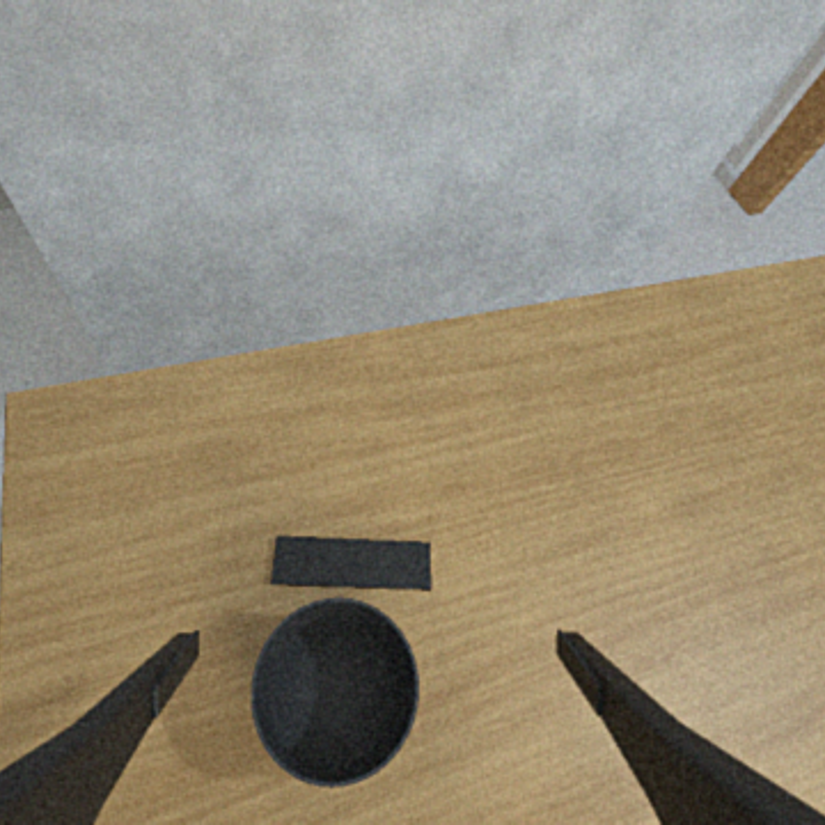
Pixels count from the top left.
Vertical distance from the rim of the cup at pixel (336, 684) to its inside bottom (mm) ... 60 mm
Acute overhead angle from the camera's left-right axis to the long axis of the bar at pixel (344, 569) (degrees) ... 1°
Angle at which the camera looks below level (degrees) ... 58°
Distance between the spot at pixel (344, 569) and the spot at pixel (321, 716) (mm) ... 86 mm
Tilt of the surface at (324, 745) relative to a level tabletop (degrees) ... 0°
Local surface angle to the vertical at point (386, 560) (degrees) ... 90°
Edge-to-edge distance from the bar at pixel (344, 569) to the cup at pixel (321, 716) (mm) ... 20 mm
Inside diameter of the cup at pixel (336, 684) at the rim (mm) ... 82 mm
